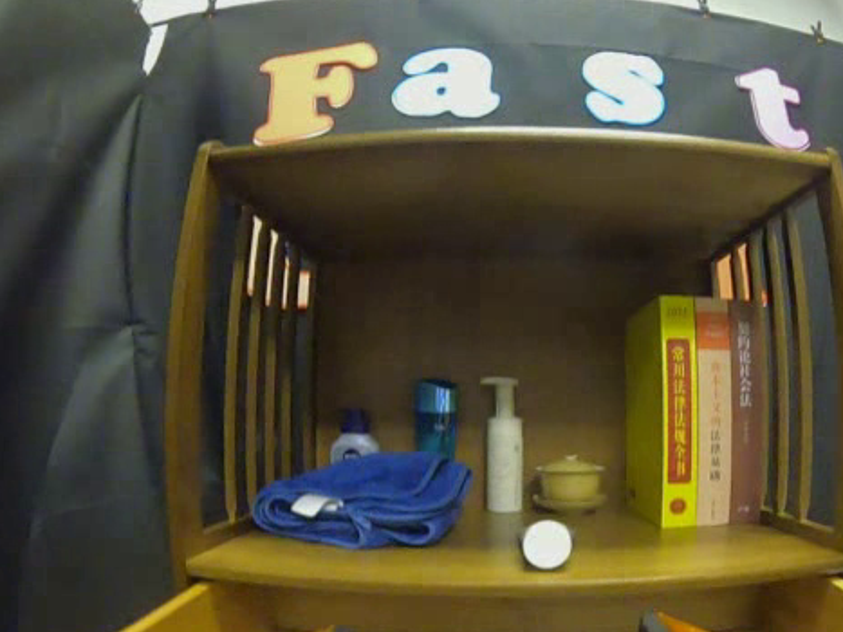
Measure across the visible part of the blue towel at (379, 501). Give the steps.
Physical size ≈ 19.7 cm
Endpoints: (255, 501), (463, 501)
Apparent size = 463 − 255 = 208 px
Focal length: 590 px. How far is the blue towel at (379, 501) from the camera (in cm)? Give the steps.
Depth = focal length × physical size ÷ apparent size = 590 × 19.7 ÷ 208 = 55.9 cm
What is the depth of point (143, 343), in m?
1.06
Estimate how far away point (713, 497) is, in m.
0.59
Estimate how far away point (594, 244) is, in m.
0.69
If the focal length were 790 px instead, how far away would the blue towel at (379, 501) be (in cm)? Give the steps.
Depth = focal length × physical size ÷ apparent size = 790 × 19.7 ÷ 208 = 74.8 cm
